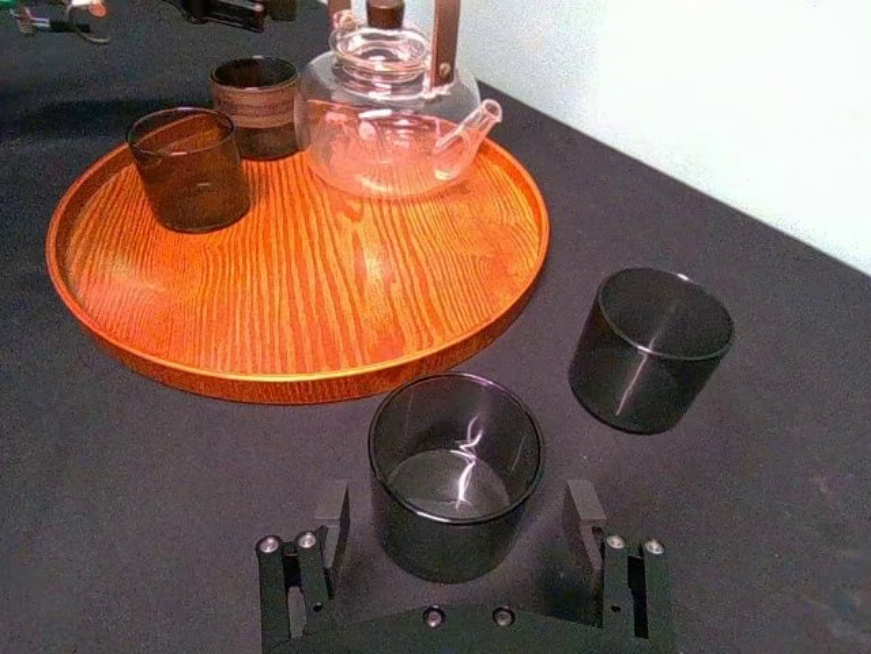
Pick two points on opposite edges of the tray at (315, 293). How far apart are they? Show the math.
Physical size ≈ 28.6 cm
Edges: (49, 276), (542, 270)
Size in the image = √((542 - 49)² + (276 - 270)²) = 493 px
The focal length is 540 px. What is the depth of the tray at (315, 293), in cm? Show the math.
Depth = focal length · physical size / size in the image = 540 · 28.6 / 493 = 31.3 cm
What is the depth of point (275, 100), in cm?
40.0
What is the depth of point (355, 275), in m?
0.34
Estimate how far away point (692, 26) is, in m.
0.41
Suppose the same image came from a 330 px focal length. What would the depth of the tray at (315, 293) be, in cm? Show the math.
Depth = focal length · physical size / size in the image = 330 · 28.6 / 493 = 19.1 cm
